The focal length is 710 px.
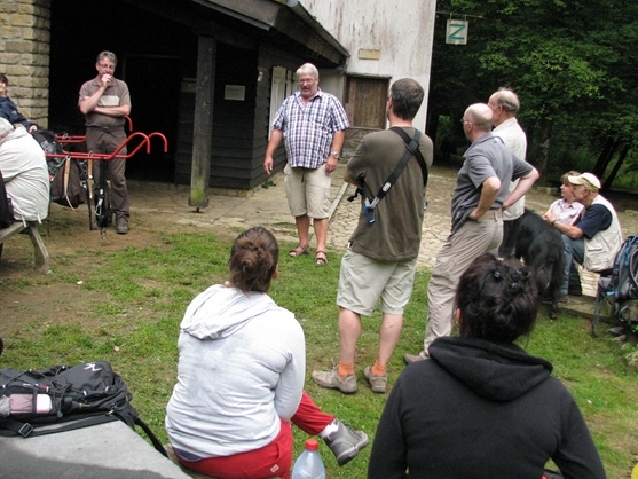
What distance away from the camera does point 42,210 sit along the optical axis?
5911 millimetres

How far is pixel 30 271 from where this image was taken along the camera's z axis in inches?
239

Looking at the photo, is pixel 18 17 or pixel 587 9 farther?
pixel 587 9

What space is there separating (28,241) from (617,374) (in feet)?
18.2

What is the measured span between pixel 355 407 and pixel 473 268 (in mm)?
2252

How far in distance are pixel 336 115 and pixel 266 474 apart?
481 cm

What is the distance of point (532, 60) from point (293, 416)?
16902 millimetres

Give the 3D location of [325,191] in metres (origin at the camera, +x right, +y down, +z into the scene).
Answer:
(0.07, -0.48, 7.10)

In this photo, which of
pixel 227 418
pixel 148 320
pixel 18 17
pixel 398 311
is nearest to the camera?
pixel 227 418

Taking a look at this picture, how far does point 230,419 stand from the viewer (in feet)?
8.46

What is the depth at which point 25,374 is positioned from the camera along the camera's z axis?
2.65 meters

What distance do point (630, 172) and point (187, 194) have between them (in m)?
22.1

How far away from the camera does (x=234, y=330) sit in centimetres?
259

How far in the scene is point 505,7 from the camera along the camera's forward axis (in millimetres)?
19575

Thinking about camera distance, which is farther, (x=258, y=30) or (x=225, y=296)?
(x=258, y=30)

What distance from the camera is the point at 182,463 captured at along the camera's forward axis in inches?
107

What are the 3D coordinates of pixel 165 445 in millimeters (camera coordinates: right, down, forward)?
(-673, 902, 3119)

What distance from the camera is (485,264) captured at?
2.04 m

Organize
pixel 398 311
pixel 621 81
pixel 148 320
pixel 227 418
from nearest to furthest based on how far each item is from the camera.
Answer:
pixel 227 418
pixel 398 311
pixel 148 320
pixel 621 81

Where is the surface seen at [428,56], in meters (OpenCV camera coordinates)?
(2.83, -4.70, 18.13)

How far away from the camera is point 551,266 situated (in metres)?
6.24

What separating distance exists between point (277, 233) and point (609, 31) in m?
13.7

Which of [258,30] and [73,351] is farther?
[258,30]
